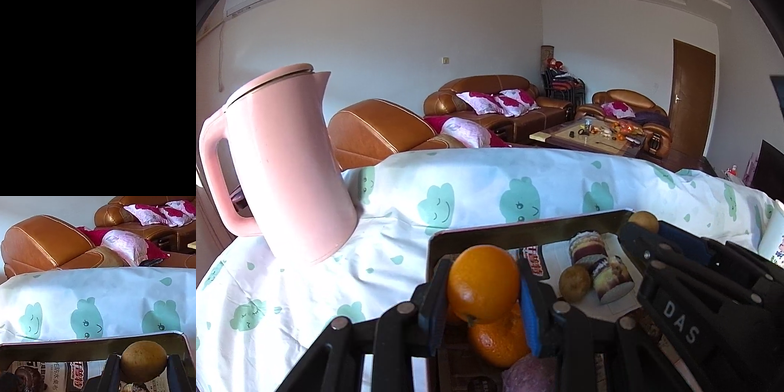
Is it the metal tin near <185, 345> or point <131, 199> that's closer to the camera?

metal tin near <185, 345>

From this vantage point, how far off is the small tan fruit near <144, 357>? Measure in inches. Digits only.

4.3

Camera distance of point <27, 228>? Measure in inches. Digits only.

47.4

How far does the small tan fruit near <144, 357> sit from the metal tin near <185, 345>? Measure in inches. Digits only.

3.0

